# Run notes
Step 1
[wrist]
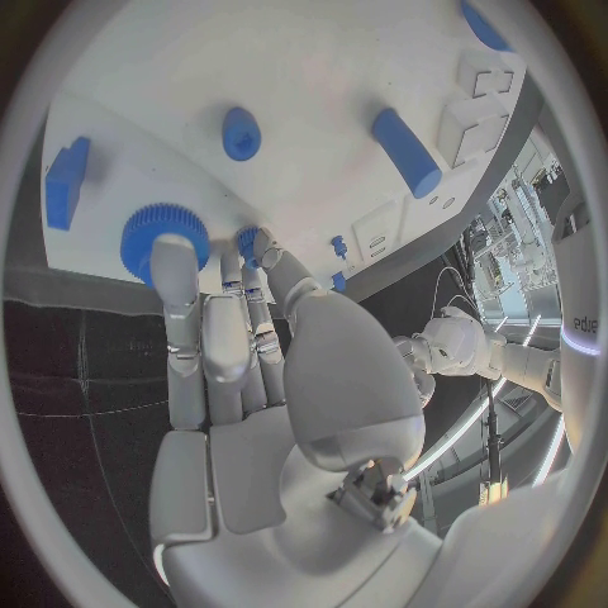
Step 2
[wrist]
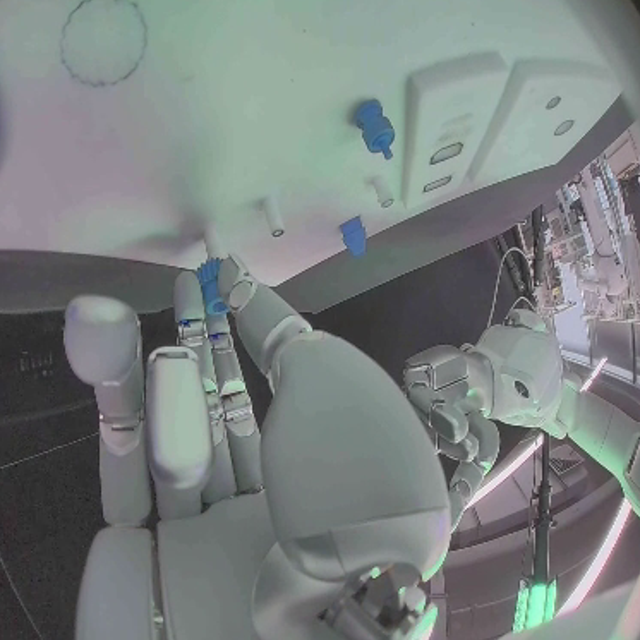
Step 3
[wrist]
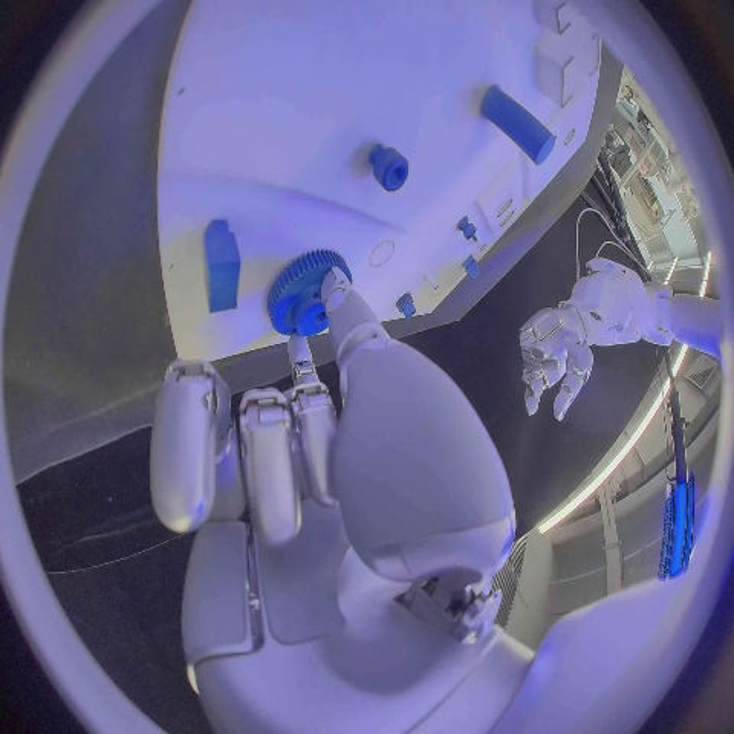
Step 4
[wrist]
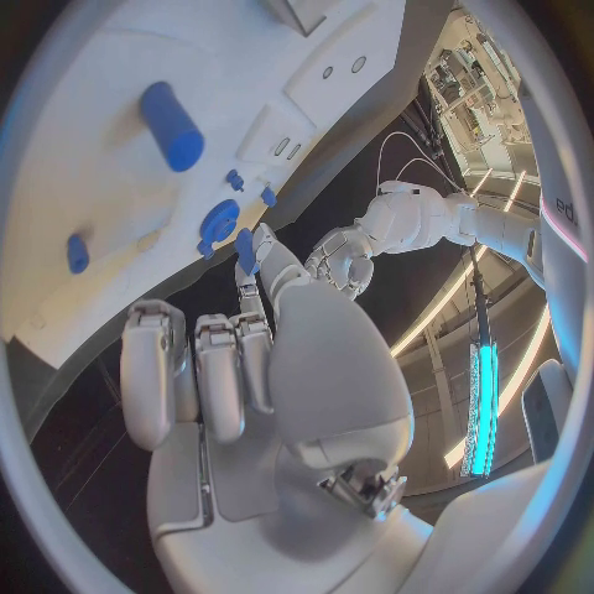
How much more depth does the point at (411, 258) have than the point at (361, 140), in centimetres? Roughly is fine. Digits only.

54

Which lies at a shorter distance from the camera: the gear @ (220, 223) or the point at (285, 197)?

gear @ (220, 223)

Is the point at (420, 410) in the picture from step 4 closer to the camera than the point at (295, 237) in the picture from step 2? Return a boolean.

False

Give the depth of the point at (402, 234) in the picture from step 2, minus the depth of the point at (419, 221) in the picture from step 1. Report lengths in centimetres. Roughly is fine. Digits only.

10

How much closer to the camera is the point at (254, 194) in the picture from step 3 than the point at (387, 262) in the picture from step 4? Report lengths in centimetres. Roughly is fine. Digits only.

91

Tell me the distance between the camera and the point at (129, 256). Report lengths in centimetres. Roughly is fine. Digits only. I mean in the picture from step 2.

11

